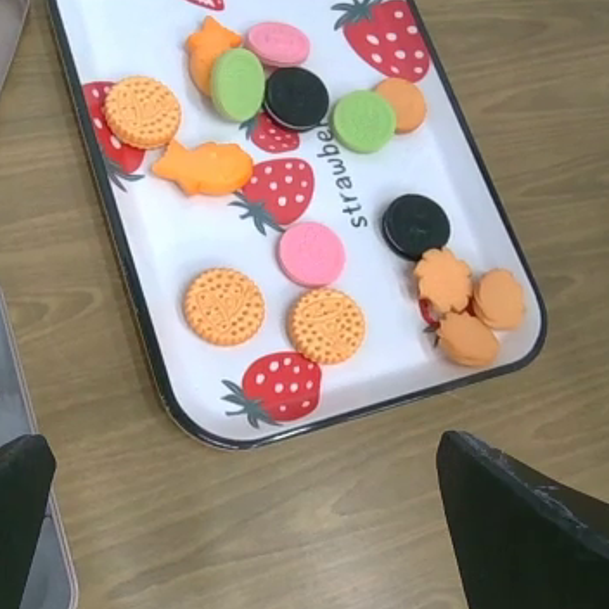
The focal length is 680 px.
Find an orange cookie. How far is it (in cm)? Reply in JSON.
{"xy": [142, 109], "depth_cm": 42.2}
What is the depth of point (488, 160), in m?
0.499
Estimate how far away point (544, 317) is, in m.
0.448
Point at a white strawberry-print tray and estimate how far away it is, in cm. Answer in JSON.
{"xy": [127, 9], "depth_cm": 45.1}
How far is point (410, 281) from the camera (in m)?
0.449
